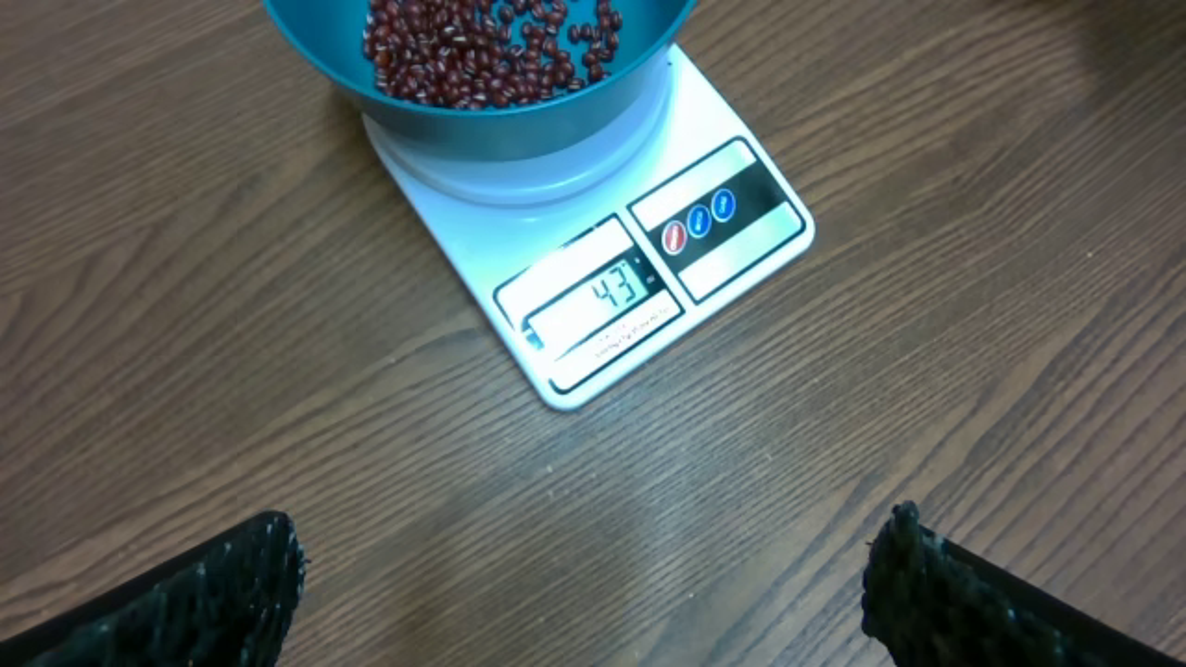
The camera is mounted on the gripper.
(1) Figure out the length of the display at pixel (603, 297).
Solution: 5.2 cm
